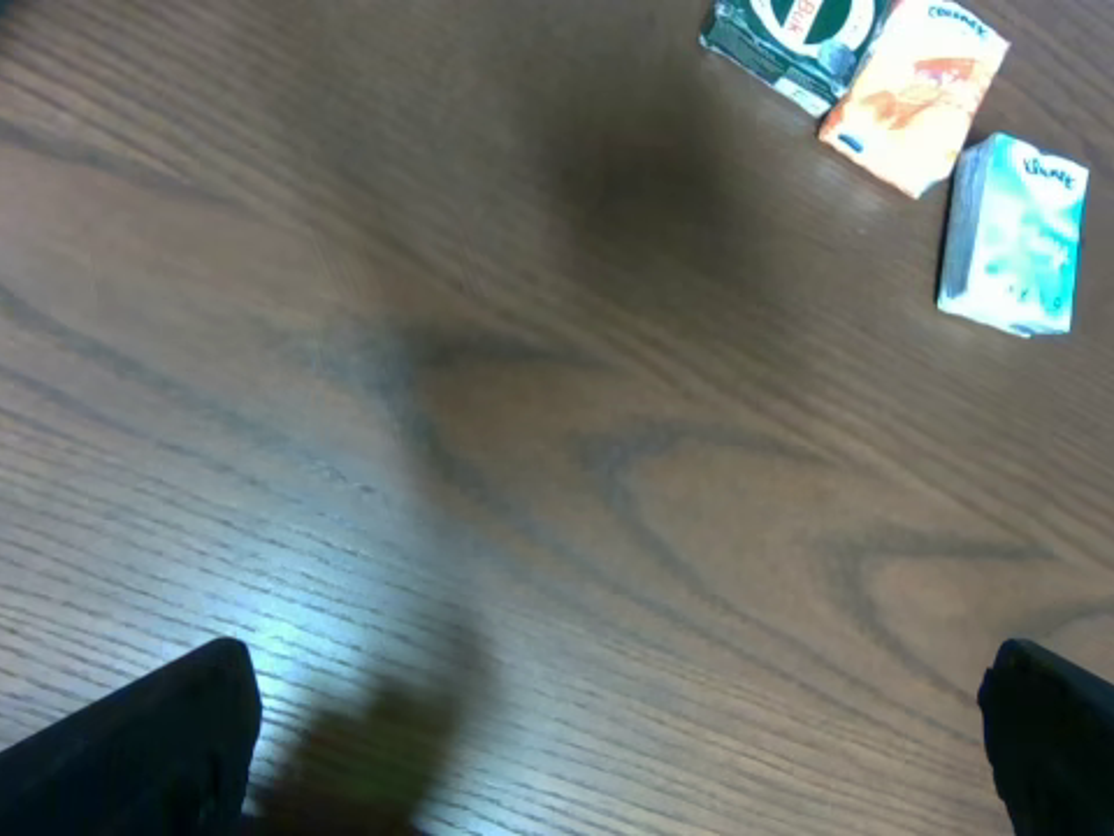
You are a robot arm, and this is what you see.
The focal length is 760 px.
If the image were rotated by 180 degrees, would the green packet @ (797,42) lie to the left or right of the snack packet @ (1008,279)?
right
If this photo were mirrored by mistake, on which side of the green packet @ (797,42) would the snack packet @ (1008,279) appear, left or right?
left
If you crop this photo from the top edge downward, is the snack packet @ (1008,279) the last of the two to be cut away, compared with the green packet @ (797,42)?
yes
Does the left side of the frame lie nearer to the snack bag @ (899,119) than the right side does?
no
